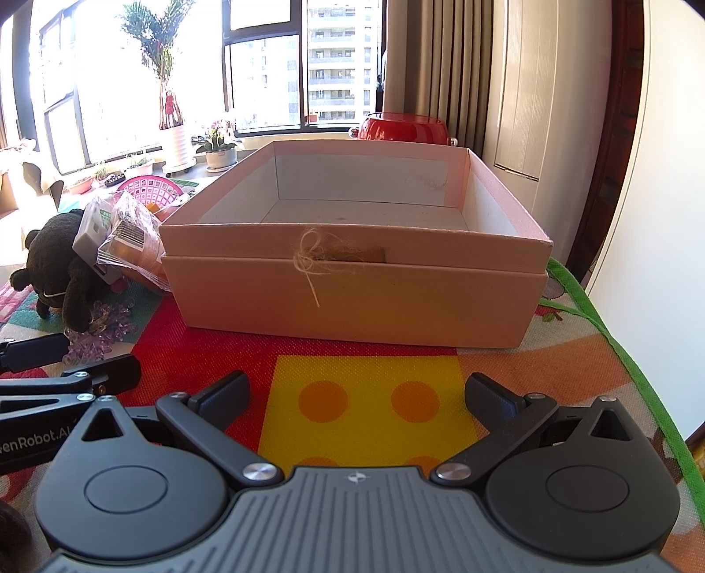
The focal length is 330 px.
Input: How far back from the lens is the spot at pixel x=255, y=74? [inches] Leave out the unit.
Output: 87.4
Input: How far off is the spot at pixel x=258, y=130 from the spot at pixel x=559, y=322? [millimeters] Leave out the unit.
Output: 2892
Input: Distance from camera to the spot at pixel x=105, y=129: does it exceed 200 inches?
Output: no
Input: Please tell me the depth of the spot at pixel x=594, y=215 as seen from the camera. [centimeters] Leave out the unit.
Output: 79.1
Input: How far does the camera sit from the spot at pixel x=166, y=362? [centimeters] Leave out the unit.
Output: 15.8
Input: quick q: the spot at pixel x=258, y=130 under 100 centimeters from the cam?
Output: no
